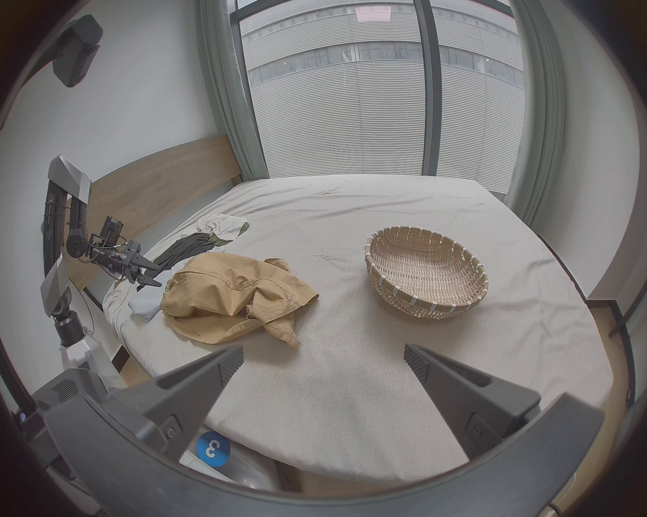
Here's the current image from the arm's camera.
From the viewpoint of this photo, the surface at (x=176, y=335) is 34.3 cm away.
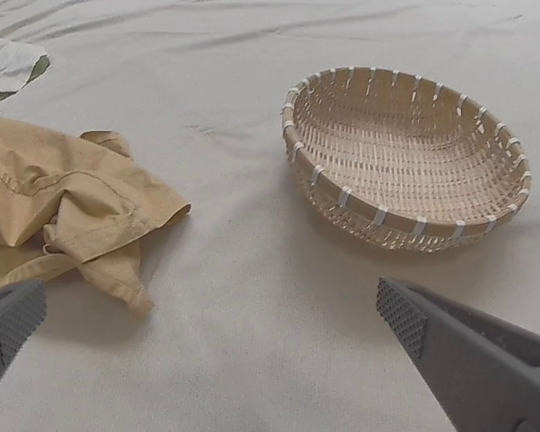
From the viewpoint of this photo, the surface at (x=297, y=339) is 32.2 cm away.
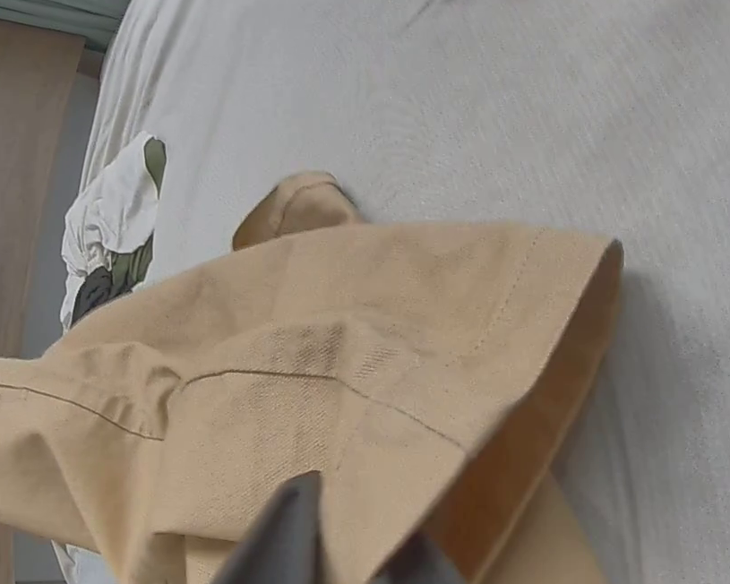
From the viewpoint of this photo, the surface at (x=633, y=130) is 12.3 cm away.
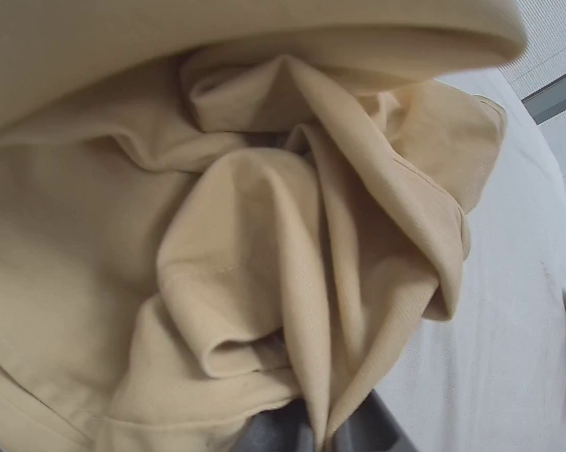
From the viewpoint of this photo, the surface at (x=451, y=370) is 15.5 cm away.
